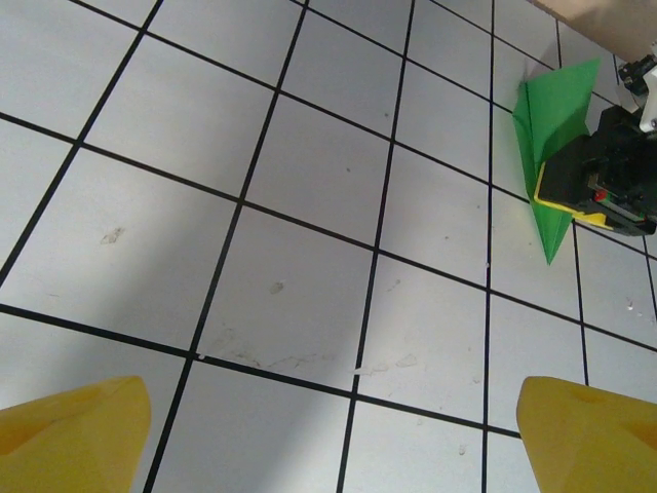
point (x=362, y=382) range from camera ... 252 millimeters
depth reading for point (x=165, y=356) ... 216 millimeters
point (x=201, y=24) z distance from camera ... 299 millimeters
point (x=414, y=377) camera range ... 266 millimeters
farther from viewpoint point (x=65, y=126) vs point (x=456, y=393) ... Point (x=456, y=393)
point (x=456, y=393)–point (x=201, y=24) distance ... 322 millimeters
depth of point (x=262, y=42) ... 315 millimeters
